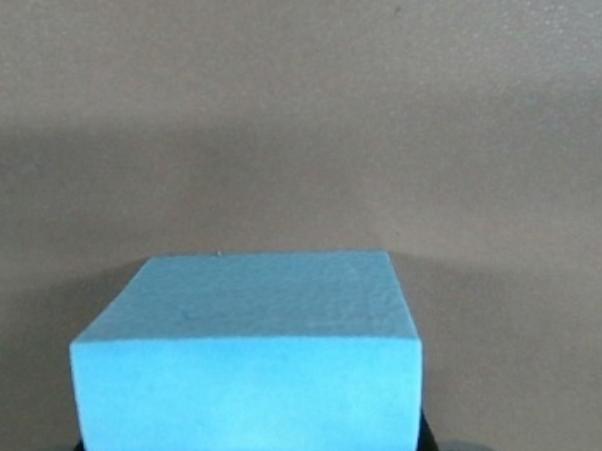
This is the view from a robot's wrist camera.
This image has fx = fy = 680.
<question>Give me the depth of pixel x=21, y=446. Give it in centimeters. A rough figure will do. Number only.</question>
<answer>18</answer>
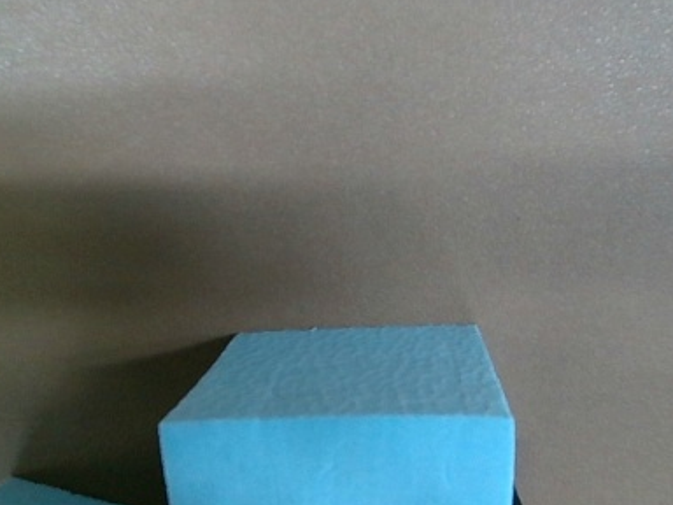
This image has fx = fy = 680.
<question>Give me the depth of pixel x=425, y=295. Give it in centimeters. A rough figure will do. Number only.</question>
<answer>16</answer>
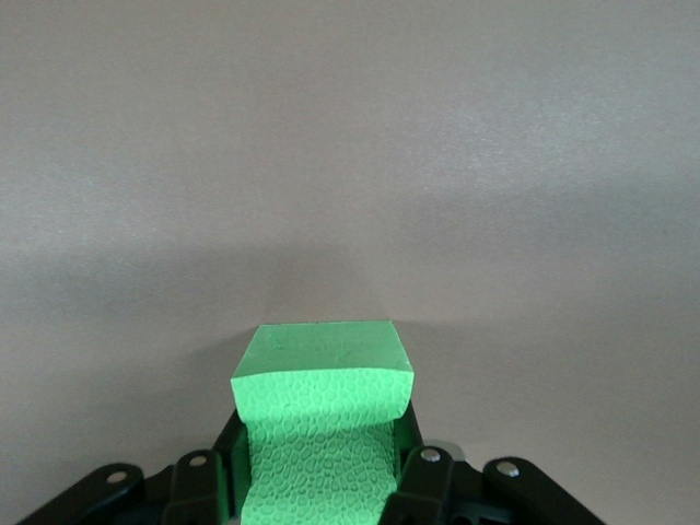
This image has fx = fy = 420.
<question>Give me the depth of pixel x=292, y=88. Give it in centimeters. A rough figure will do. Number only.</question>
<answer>18</answer>
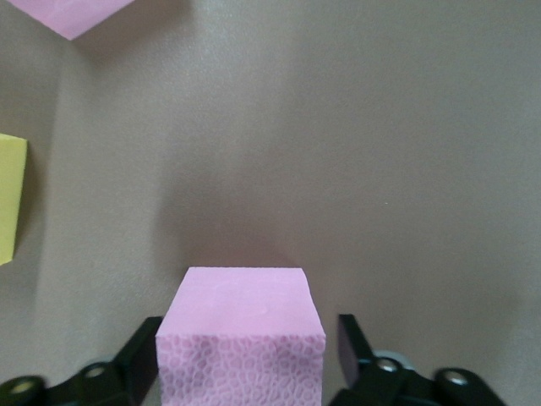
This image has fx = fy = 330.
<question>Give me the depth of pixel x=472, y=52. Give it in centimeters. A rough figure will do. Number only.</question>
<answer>16</answer>
